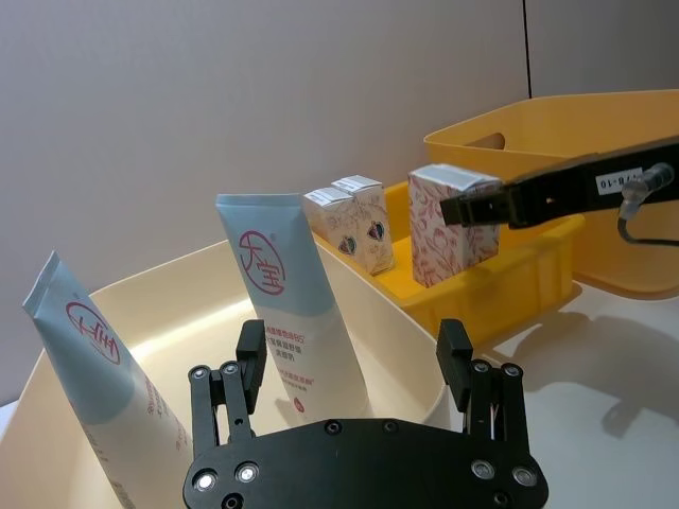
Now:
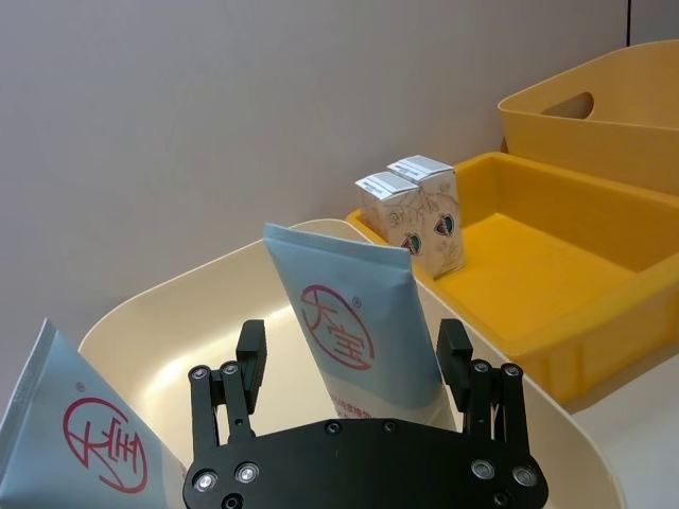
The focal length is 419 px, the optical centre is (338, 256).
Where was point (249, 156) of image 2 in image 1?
[215, 169]
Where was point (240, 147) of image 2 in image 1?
[208, 162]
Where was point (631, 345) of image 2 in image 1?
[504, 311]
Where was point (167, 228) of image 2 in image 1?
[141, 227]
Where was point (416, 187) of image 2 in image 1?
[351, 197]
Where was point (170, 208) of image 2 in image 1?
[145, 209]
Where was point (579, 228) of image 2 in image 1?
hidden
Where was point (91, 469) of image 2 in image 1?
[86, 337]
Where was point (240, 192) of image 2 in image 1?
[206, 199]
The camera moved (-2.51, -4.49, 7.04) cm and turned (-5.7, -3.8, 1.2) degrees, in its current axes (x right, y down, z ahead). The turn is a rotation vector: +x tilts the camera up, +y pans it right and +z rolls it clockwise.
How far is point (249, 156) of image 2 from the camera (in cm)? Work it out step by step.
Same point in image 1: (215, 169)
Lens distortion: small
Corrected for the turn = (215, 169) rotated by (5.7, 3.8, -1.2) degrees = (240, 129)
Disparity in y = 129 - 156 = -27 px
Pixels from centre = 129 - 256 = -127 px
Depth = (focal length * move down - pixels from centre * move ahead) / disparity = (419 * (-4.49) - (-127) * 7.04) / (-27) = (-1881.31 - (-894.08)) / (-27) = -987.23 / (-27) = 36.6 cm
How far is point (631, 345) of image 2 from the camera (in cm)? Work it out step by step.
Same point in image 1: (504, 311)
Lens distortion: small
Corrected for the turn = (504, 311) rotated by (5.7, 3.8, -1.2) degrees = (536, 266)
Disparity in x = 536 - 631 = -95 px
Pixels from centre = 536 - 338 = 198 px
Depth = (focal length * move right - pixels from centre * move ahead) / disparity = (419 * (-2.51) - 198 * 7.04) / (-95) = (-1051.69 - 1393.92) / (-95) = -2445.61 / (-95) = 25.7 cm
